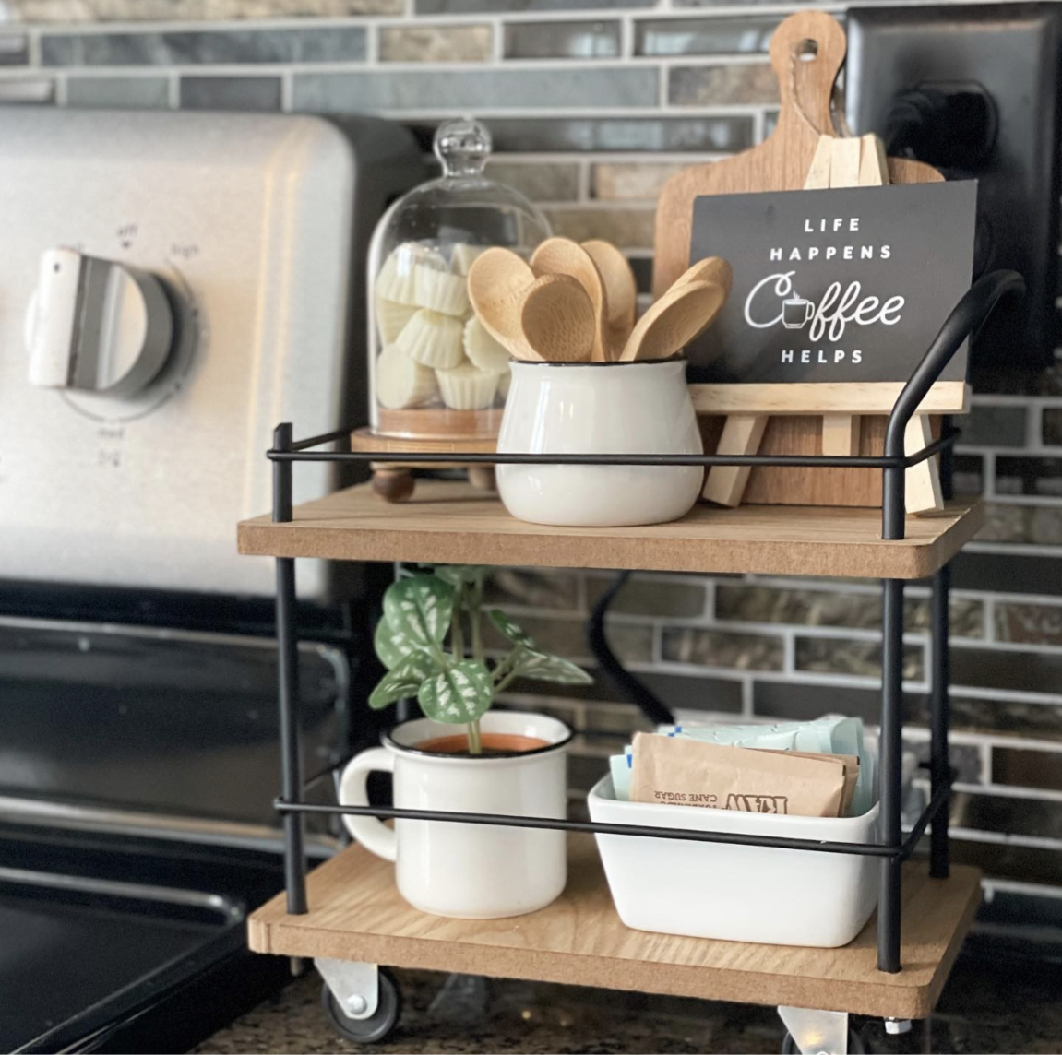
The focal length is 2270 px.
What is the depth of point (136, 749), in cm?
96.7
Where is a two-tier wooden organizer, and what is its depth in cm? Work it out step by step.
Pixel: (584, 909)
Edge pixels: (287, 772), (945, 697)
Apparent size = sqrt((945 - 287)**2 + (772 - 697)**2) = 662 px
True size ~ 22.6 cm
Depth = focal length * true size / apparent size = 2270 * 22.6 / 662 = 77.5 cm
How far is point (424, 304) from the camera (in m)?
0.835
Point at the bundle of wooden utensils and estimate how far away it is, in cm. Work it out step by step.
Pixel: (590, 303)
Edge pixels: (469, 295), (719, 310)
Apparent size = sqrt((719 - 469)**2 + (310 - 295)**2) = 250 px
True size ~ 8.7 cm
Depth = focal length * true size / apparent size = 2270 * 8.7 / 250 = 79.0 cm
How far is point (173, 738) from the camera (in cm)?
96.0
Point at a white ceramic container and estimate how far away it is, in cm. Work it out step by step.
Pixel: (737, 874)
Edge pixels: (602, 856), (875, 894)
Apparent size = sqrt((875 - 602)**2 + (894 - 856)**2) = 276 px
True size ~ 9.4 cm
Depth = focal length * true size / apparent size = 2270 * 9.4 / 276 = 77.3 cm
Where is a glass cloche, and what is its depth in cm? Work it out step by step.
Pixel: (433, 296)
Edge pixels: (413, 449), (468, 118)
Apparent size = sqrt((468 - 413)**2 + (449 - 118)**2) = 336 px
True size ~ 12.5 cm
Depth = focal length * true size / apparent size = 2270 * 12.5 / 336 = 84.4 cm
